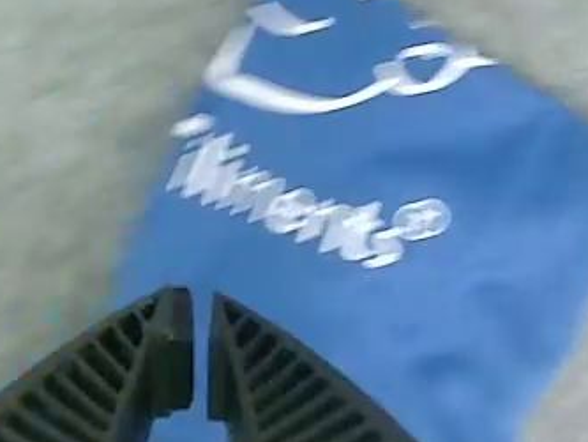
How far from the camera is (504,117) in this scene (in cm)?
27.3

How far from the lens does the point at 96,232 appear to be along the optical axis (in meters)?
0.26

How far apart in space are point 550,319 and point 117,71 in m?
0.16

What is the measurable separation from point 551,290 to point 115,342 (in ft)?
0.61

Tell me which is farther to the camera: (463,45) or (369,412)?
(463,45)

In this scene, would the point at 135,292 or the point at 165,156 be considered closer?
the point at 135,292

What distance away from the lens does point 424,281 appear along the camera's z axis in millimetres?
266

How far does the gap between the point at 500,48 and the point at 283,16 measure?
0.293 ft

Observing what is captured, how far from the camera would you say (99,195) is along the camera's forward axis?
0.848 feet

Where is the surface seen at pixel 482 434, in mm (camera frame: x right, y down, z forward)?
(60, 68, 265)

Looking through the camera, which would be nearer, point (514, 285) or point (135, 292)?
point (135, 292)

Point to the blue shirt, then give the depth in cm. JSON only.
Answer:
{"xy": [407, 236], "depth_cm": 26.6}

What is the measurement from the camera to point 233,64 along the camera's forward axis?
24.7 centimetres

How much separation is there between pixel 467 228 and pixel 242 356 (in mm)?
162

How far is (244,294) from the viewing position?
252mm

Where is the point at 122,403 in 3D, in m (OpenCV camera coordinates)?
(-0.023, 0.025, 0.107)

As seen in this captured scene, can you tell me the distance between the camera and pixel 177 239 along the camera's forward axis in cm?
24.1

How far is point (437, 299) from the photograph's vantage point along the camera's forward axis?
0.875ft
